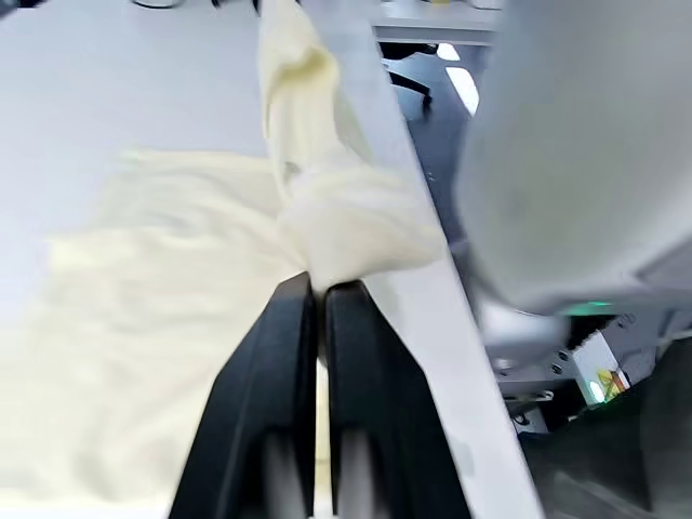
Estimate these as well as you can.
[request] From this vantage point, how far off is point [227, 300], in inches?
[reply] 10.9 inches, roughly.
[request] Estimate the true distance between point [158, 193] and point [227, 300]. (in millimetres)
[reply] About 175 millimetres, straight-line.
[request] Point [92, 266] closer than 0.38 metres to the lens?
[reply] yep
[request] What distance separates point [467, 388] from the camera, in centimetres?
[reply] It's 23.8 centimetres away.
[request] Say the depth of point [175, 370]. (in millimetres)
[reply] Its depth is about 237 millimetres.
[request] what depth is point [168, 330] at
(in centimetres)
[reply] The camera is 25.7 centimetres from point [168, 330].
